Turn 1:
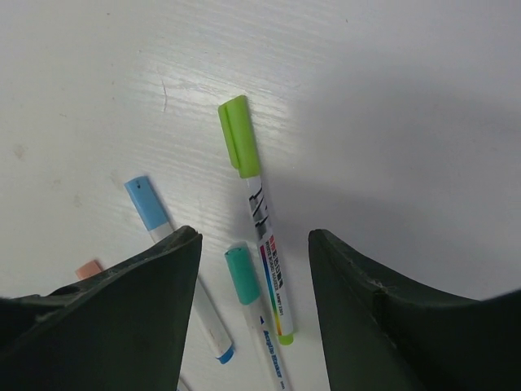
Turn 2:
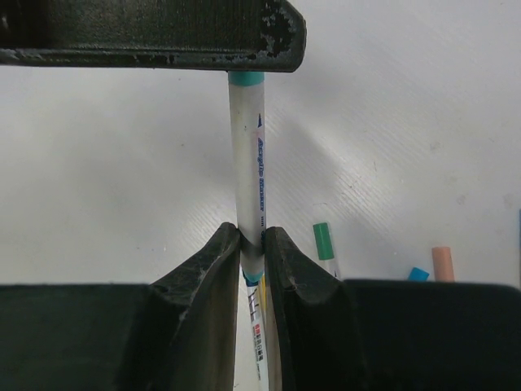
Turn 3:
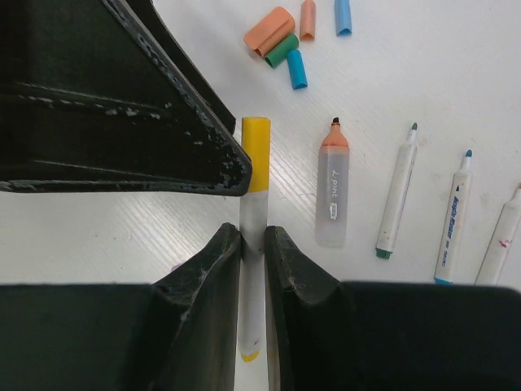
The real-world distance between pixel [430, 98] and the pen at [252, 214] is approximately 0.208 m.
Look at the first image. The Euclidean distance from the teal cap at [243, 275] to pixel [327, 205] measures 0.062 m.
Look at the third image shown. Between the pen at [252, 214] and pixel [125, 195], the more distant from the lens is pixel [125, 195].
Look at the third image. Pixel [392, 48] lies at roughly 0.265 m from the camera.
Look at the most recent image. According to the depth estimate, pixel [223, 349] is 0.073 m from the camera.
